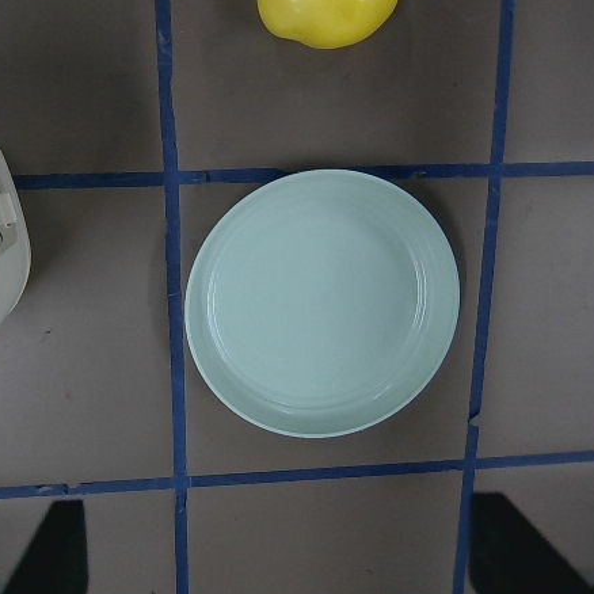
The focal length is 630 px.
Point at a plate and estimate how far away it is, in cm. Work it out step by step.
Pixel: (322, 303)
Edge pixels: (223, 402), (421, 205)
Span in pixels = √((421 − 223)² + (402 − 205)²) = 279 px
Actual span ≈ 20.2 cm
Depth = focal length × actual span / span in pixels = 630 × 20.2 / 279 = 45.6 cm
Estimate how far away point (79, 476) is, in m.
0.49
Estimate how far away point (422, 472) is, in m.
0.52
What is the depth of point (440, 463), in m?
0.52
